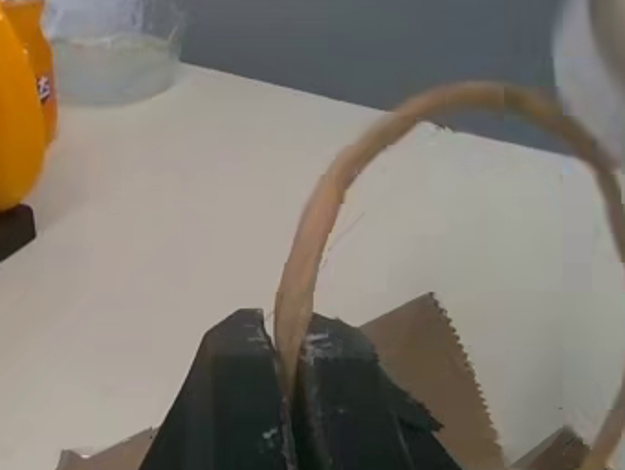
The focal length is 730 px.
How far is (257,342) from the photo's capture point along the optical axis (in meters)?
0.080

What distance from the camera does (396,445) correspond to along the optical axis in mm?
68

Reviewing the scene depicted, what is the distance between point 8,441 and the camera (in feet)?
1.036

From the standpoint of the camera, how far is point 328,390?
0.240 ft

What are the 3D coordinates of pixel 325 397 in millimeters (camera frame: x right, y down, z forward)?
(1, 16, 72)

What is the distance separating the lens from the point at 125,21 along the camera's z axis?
2.476 ft

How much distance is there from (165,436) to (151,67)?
636 millimetres

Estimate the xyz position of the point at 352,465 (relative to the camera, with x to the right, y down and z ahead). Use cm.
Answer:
(0.4, 2.0, 6.5)

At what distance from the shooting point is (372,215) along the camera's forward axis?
520 millimetres

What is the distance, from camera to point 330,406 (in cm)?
7.1

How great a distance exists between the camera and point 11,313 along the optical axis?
1.290 ft

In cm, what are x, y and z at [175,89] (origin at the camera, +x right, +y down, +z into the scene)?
(-13.4, -14.2, 70.2)

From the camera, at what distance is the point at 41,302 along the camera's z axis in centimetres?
40.4
